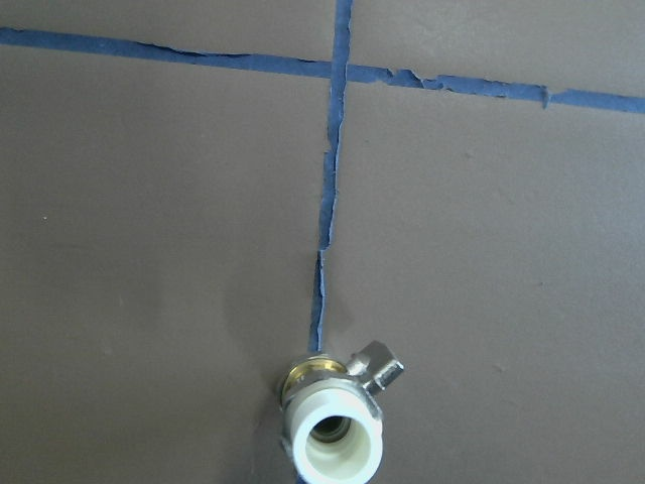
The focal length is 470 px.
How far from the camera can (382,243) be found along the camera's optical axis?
10.70 inches

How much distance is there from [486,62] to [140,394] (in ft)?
0.910

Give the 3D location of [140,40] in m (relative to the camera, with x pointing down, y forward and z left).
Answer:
(-0.116, 0.267, 0.104)

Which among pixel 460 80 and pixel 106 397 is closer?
pixel 106 397

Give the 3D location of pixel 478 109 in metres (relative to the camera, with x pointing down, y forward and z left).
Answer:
(-0.081, 0.280, -0.093)

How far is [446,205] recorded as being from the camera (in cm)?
27.6

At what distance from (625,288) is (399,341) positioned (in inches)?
5.58

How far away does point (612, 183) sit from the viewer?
28.4cm

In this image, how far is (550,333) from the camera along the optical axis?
27.7 centimetres

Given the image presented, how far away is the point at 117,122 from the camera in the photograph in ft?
0.865

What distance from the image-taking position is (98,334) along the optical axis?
0.846 ft

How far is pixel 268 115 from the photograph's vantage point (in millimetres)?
270

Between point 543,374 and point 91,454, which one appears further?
point 543,374

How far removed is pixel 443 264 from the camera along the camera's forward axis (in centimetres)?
27.4

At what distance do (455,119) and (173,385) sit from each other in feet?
0.729

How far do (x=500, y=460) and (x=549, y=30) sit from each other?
0.258 m

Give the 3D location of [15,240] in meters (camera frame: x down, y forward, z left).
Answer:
(-0.002, 0.257, 0.169)

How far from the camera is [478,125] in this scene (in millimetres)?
279

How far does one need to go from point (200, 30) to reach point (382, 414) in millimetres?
244

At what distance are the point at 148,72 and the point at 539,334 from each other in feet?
0.895

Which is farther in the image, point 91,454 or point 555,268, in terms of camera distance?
point 555,268
